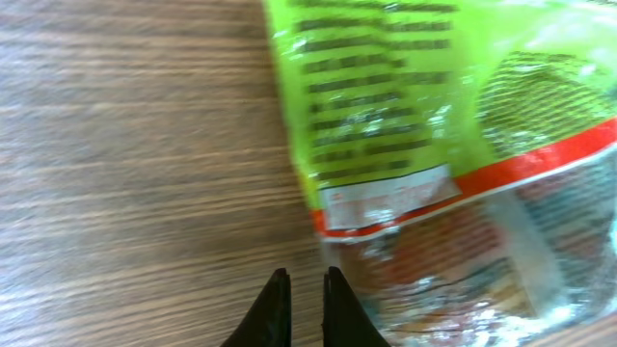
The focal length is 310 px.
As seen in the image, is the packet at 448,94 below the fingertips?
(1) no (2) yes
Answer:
(1)
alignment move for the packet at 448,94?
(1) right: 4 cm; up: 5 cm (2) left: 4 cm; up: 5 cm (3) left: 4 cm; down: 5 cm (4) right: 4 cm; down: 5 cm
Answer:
(1)
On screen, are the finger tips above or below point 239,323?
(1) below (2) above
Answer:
(2)
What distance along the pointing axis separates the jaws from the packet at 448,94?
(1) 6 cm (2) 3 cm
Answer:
(2)
